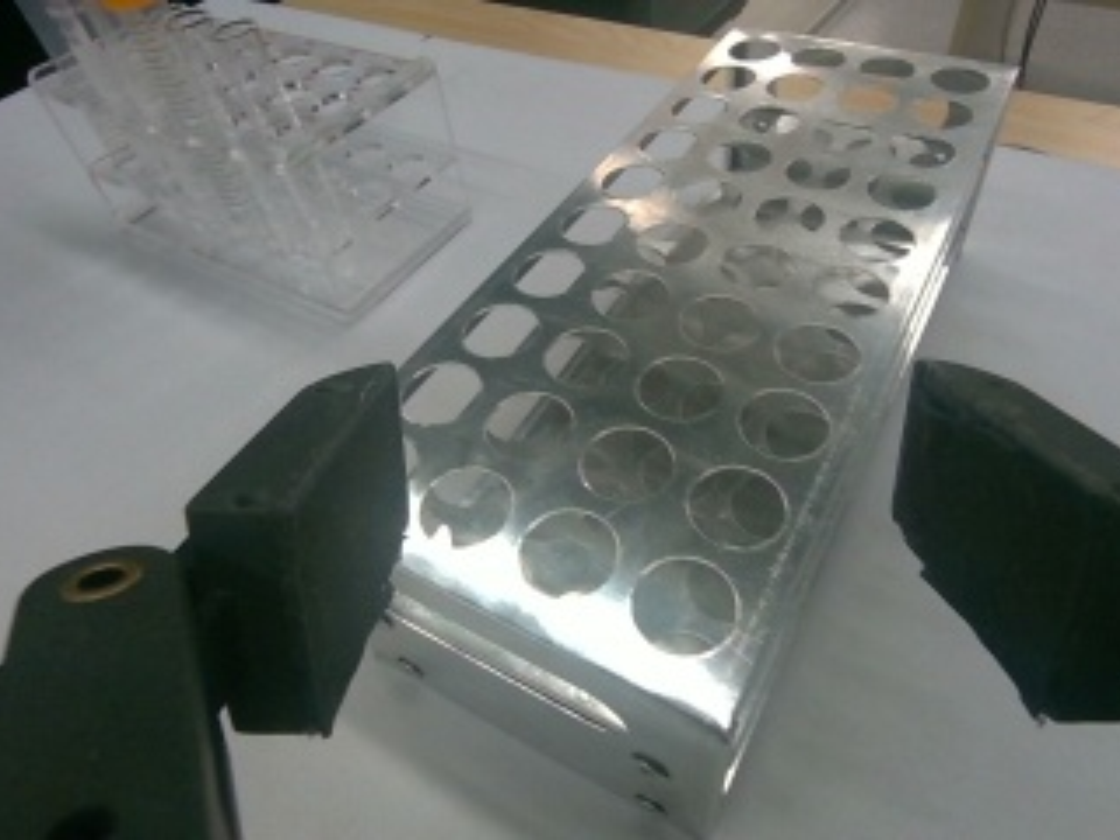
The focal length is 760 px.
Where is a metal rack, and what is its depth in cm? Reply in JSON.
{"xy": [698, 404], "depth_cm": 16.4}
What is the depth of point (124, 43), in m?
0.269
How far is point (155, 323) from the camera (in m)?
0.315
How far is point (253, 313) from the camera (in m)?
0.316
